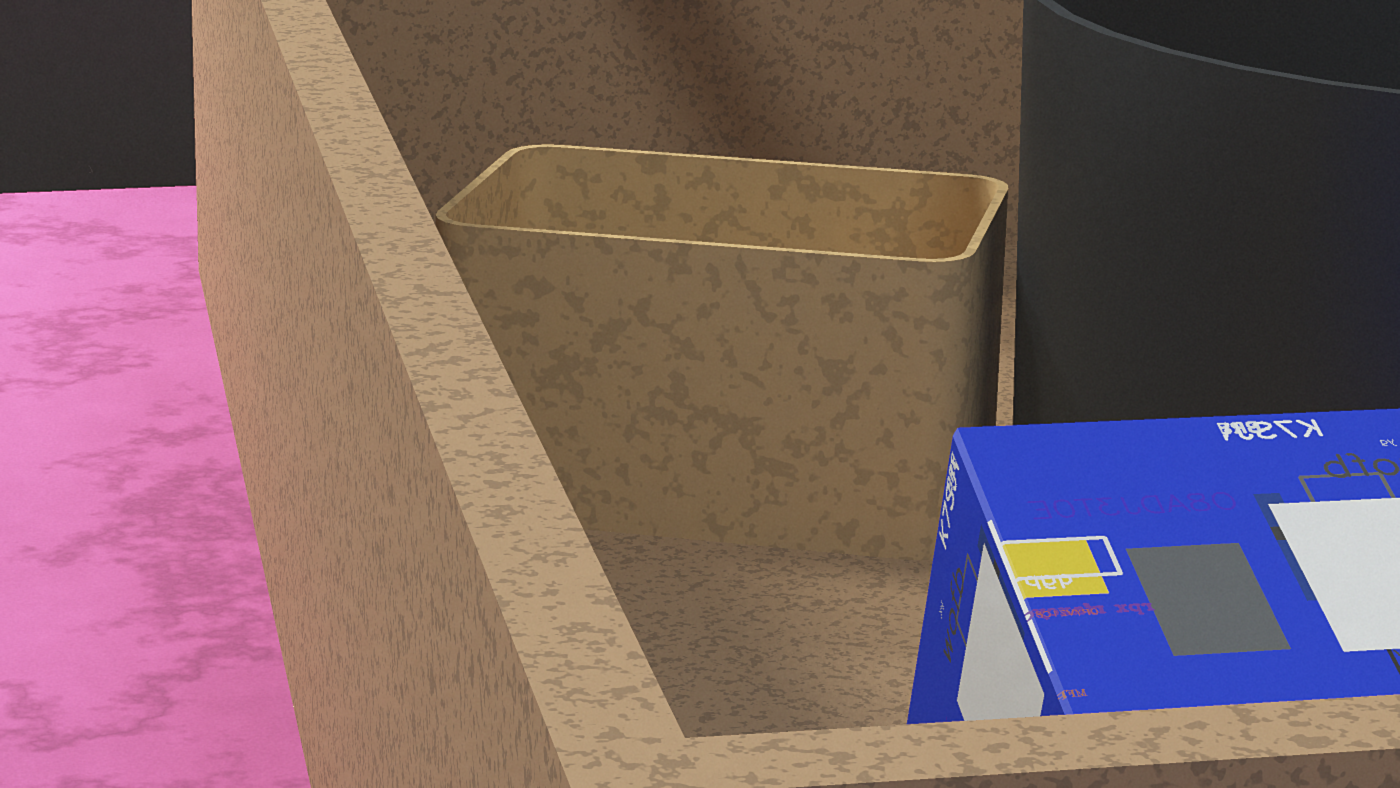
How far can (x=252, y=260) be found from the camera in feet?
2.184

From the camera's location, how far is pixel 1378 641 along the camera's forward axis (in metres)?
0.439

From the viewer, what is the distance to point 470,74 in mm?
866

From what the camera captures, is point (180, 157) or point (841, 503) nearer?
point (841, 503)

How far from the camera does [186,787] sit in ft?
1.870

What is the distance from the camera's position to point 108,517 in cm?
69.7

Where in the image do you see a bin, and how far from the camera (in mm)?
(740, 337), 668 mm

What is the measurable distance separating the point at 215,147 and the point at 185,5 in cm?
27.5

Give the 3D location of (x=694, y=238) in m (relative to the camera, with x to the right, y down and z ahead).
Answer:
(-0.001, -0.034, 0.740)

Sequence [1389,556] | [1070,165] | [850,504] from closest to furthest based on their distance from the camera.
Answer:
[1389,556] → [1070,165] → [850,504]

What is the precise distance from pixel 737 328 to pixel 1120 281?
0.086 metres

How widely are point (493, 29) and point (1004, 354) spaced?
0.530 ft

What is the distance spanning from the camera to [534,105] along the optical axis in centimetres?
87.2

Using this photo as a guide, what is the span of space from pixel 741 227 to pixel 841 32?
15.9cm

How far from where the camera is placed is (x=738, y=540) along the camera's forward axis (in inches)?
26.83

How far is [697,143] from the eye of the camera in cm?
88.4

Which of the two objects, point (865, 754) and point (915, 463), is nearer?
point (865, 754)

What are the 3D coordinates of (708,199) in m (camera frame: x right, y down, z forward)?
(0.002, -0.043, 0.737)
